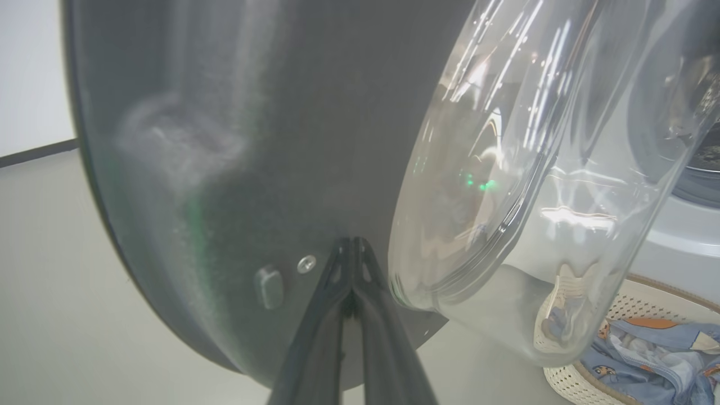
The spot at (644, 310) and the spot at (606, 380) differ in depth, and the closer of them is the spot at (606, 380).
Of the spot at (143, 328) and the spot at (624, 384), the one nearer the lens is the spot at (624, 384).
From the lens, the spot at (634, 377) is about 40 cm away.
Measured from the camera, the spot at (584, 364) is 44 cm away.
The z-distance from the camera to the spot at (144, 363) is 49 cm.
